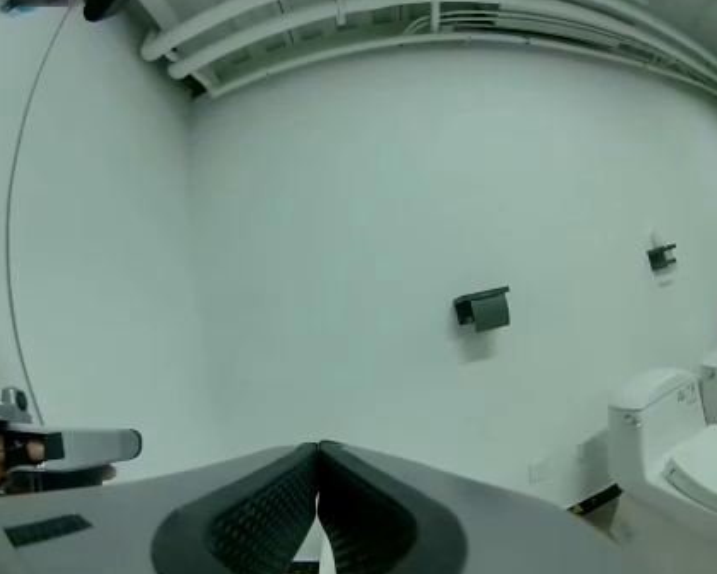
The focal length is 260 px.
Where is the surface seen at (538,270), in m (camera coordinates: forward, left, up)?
(0.956, -0.724, 0.074)

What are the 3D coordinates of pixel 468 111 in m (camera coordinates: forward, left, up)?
(1.115, -0.550, 0.847)

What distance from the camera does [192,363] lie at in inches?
34.95

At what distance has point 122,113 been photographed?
2.333 feet

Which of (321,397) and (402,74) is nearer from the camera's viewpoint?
(321,397)

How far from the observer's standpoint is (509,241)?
98.3 centimetres

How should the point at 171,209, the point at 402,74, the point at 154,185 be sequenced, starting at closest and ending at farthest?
the point at 154,185, the point at 171,209, the point at 402,74

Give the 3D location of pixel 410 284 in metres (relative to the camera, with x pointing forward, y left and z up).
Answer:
(0.971, -0.196, 0.010)

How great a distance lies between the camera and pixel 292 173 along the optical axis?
1096 mm

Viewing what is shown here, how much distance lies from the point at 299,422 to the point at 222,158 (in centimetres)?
131.1

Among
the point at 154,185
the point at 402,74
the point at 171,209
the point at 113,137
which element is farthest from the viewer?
the point at 402,74

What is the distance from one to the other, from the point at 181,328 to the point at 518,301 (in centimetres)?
133.1

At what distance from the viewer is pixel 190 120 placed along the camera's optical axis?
123.8 cm

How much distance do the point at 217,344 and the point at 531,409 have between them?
1.294 metres

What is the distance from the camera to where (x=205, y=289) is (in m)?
1.016

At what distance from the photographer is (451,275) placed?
96.9 centimetres

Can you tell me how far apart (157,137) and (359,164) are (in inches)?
38.67

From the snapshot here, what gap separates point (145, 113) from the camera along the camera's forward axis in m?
0.861

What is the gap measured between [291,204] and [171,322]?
2.280ft

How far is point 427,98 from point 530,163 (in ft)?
1.874

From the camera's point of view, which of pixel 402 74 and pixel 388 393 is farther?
pixel 402 74

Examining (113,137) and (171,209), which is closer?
(113,137)

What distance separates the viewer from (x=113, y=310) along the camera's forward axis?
58.9 centimetres
